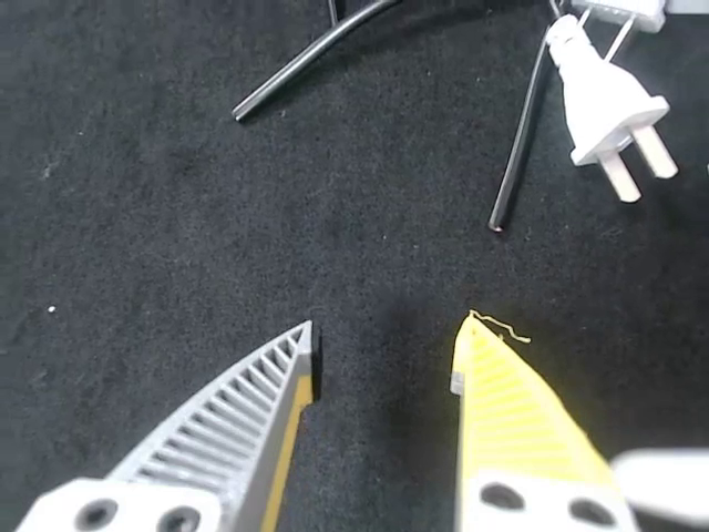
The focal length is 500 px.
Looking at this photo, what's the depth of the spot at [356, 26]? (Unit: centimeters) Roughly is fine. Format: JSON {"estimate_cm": 16}
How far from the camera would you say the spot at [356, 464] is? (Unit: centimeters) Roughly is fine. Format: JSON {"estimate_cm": 14}
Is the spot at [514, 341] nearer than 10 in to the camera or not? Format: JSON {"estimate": true}
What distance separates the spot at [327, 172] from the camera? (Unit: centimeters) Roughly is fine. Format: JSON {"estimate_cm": 16}
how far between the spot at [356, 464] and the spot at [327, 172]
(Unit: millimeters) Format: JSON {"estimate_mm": 86}
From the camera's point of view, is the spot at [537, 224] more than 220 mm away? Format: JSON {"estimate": false}
